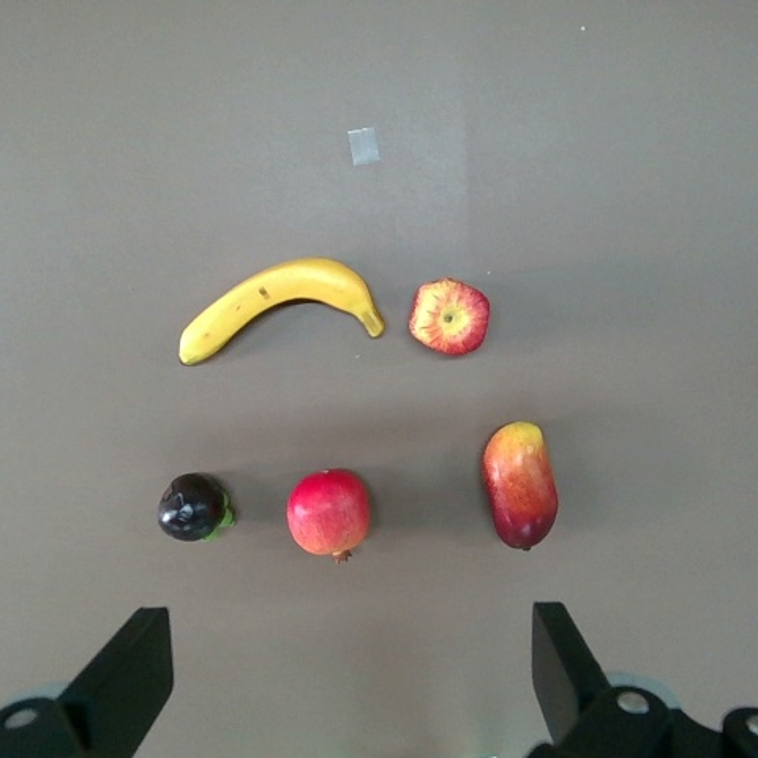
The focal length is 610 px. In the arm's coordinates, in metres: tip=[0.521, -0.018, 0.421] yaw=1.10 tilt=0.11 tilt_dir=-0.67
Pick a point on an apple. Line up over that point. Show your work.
Apple: pixel (447, 322)
Where the gripper would land: (393, 364)
Error right in the image ≈ 0.048 m
Error up in the image ≈ 0.044 m
Image right, in the arm's axes = (cos(yaw), sin(yaw)) = (cos(1.10), sin(1.10)) = (0.454, 0.891)
Image up, in the arm's axes = (-sin(yaw), cos(yaw)) = (-0.891, 0.454)
Move = error right * image right + error up * image up = 0.048 * (0.454, 0.891) + 0.044 * (-0.891, 0.454) = (-0.017, 0.063) m
Goal = tip + move = (0.521, -0.018) + (-0.017, 0.063) = (0.504, 0.045) m
Distance to move = sqrt((-0.017)^2 + 0.063^2) = 0.065 m
Lined up before the move (within 0.02 m)? 0.065 >= 0.02, so no
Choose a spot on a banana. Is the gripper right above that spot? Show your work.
Banana: pixel (321, 280)
Where the gripper would land: (393, 364)
Error right in the image ≈ -0.061 m
Error up in the image ≈ 0.081 m
Image right, in the arm's axes = (cos(yaw), sin(yaw)) = (cos(1.10), sin(1.10)) = (0.454, 0.891)
Image up, in the arm's axes = (-sin(yaw), cos(yaw)) = (-0.891, 0.454)
Move = error right * image right + error up * image up = -0.061 * (0.454, 0.891) + 0.081 * (-0.891, 0.454) = (-0.100, -0.018) m
Goal = tip + move = (0.521, -0.018) + (-0.100, -0.018) = (0.421, -0.036) m
Distance to move = sqrt((-0.100)^2 + (-0.018)^2) = 0.102 m
Lined up (within 0.02 m)? 0.102 >= 0.02, so no
